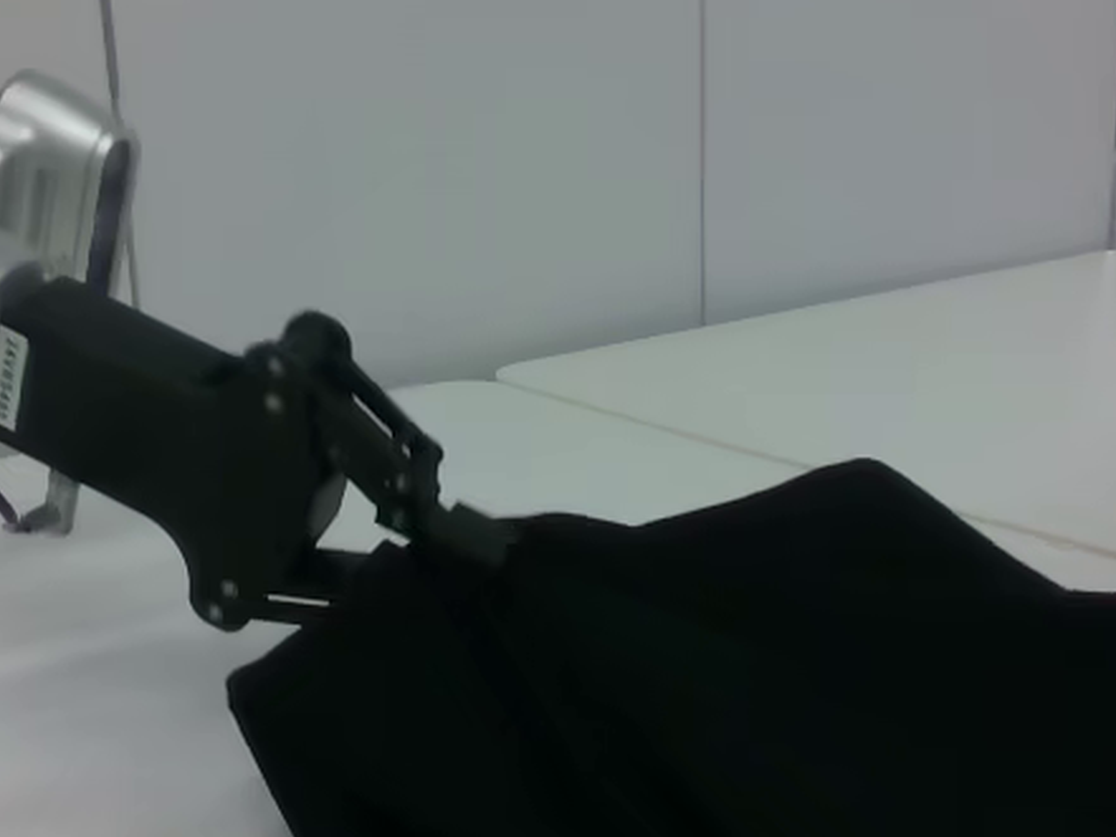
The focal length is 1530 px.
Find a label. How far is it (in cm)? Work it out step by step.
Location: (11, 345)
Edge pixels: (0, 426), (14, 331)
Apparent size = √((14 − 0)² + (426 − 331)²) = 96 px
Real size ≈ 2.8 cm
Depth = focal length × real size ÷ apparent size = 1530 × 2.8 ÷ 96 = 44.6 cm
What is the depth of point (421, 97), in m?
0.894
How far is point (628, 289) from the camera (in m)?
0.994
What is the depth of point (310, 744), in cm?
42.4
